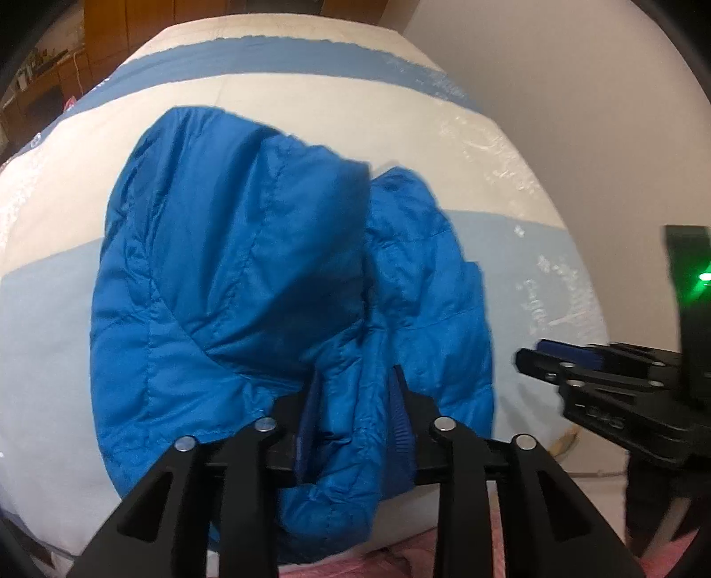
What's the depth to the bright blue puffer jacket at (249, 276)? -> 10.0 centimeters from the camera.
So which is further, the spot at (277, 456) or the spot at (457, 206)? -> My answer is the spot at (457, 206).
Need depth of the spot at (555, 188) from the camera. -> Somewhere near 49.5 centimeters.
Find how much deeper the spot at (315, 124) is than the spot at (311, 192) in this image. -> Something like 22.5 centimeters.
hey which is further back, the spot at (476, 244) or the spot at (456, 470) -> It would be the spot at (476, 244).
